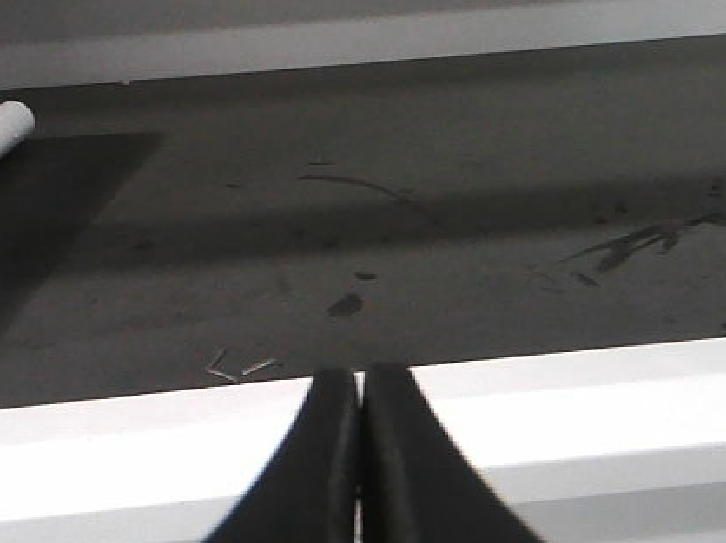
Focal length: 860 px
Please compute the straight-line distance between point (x=702, y=59) and point (x=580, y=450). Measure in cm. 73.5 cm.
Give me the depth of point (x=153, y=104). Measure in cm. 90.3 cm.
Find the depth of point (x=184, y=222). Measure in cm. 59.5 cm.
is point (x=702, y=59) behind point (x=506, y=113) depth-wise Yes.
Point (x=70, y=42) is how far from point (x=153, y=104), in cm? 17.5 cm.
